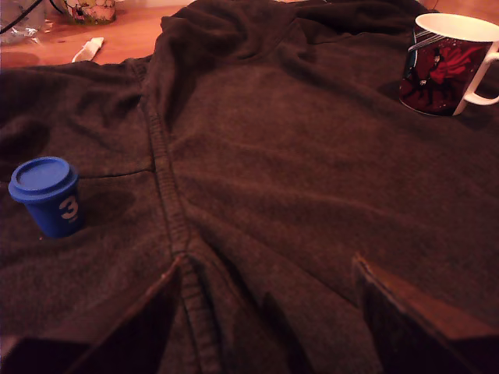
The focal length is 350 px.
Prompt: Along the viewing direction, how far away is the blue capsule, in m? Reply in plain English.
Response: The blue capsule lies at roughly 0.196 m from the camera.

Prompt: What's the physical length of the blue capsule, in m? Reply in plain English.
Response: The span of the blue capsule along its longest direction is 0.048 m.

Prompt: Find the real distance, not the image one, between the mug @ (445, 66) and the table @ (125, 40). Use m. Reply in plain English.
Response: The mug and the table sit about 0.391 m from each other.

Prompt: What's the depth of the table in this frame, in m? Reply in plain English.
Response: The camera sees the table at a depth of 0.482 m.

